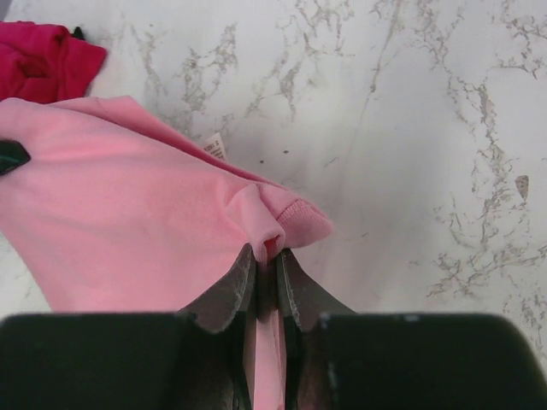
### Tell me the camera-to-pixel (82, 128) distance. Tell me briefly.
I'd estimate 186 mm.

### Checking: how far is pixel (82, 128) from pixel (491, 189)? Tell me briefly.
Straight line: 252 mm.

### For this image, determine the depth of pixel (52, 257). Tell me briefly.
The depth is 198 mm.

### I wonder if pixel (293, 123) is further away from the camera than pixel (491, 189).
yes

